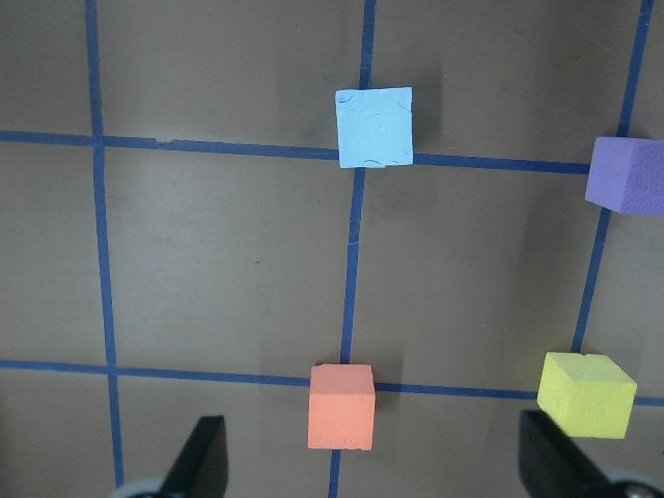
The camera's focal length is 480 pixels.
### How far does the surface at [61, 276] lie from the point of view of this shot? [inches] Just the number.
19.1

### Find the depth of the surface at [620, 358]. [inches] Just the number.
19.7

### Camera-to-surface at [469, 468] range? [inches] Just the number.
21.2

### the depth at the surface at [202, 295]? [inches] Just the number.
19.2

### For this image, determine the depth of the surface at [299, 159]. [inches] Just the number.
17.8

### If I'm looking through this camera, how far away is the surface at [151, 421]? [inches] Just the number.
20.8

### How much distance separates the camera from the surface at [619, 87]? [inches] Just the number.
17.0

